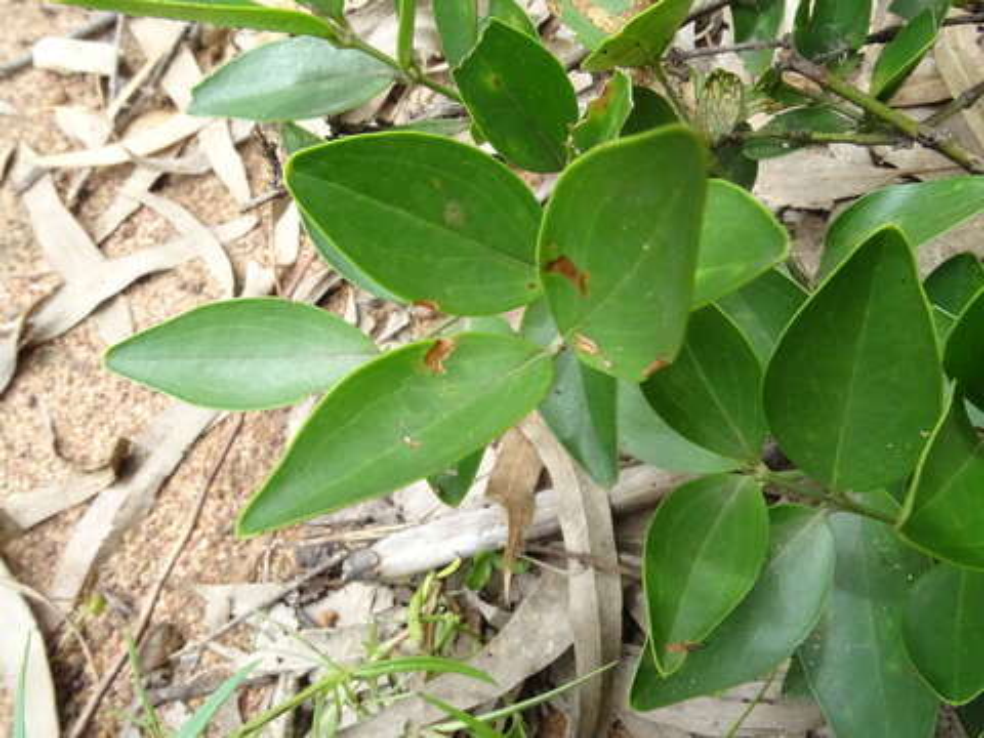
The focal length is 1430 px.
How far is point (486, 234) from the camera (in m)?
0.327
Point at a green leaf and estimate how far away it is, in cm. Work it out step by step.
Position in the image: (400, 425)
Opposite edges: (236, 527), (540, 351)
Size in pixels = sqrt((540 - 236)**2 + (527 - 351)**2) = 351 px
Actual size ~ 7.5 cm
Depth = focal length * actual size / size in pixels = 1430 * 7.5 / 351 = 30.6 cm
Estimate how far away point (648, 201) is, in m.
0.277
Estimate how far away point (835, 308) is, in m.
0.308
